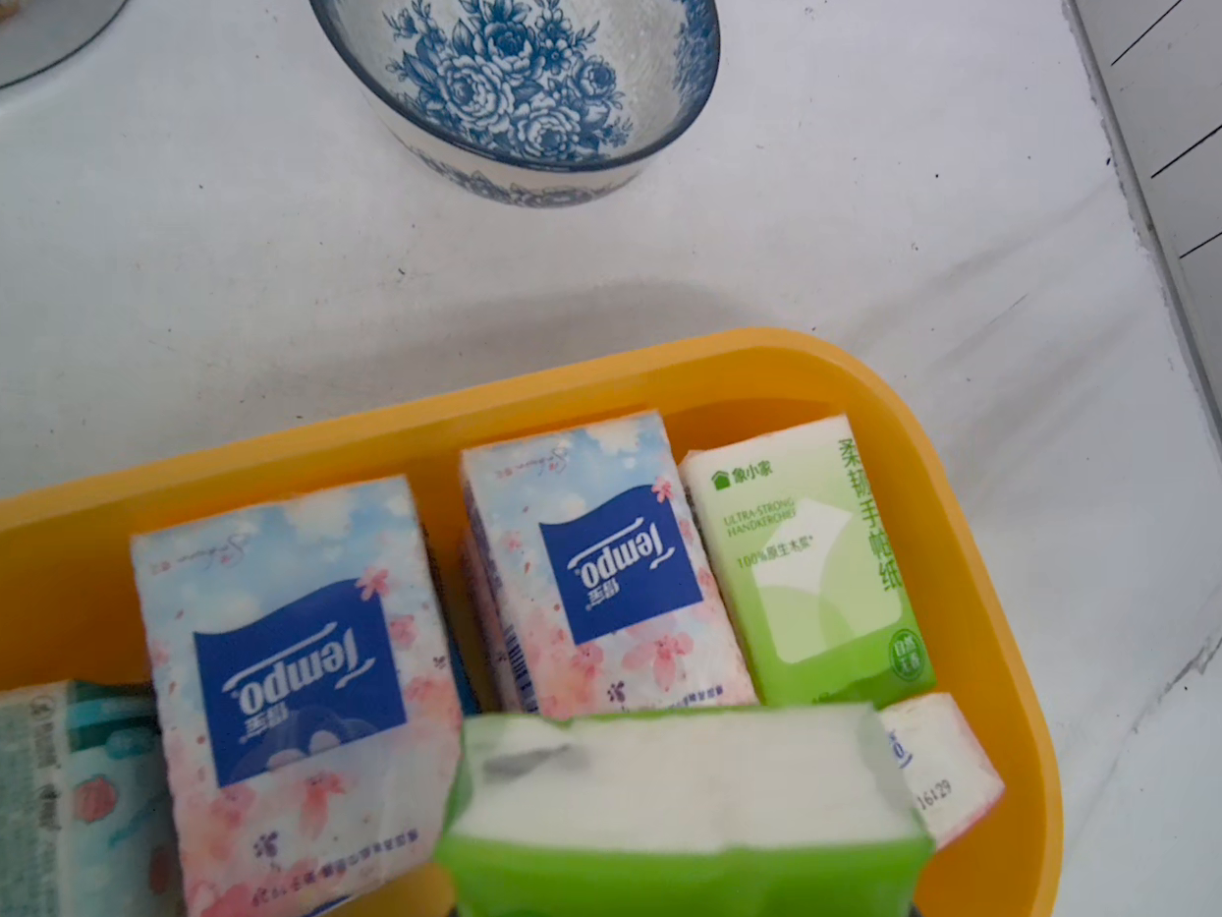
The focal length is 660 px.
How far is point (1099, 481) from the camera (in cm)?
28.1
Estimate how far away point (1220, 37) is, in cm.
35.3
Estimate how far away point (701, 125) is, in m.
0.255
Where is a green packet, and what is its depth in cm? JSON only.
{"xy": [685, 860], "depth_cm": 6.1}
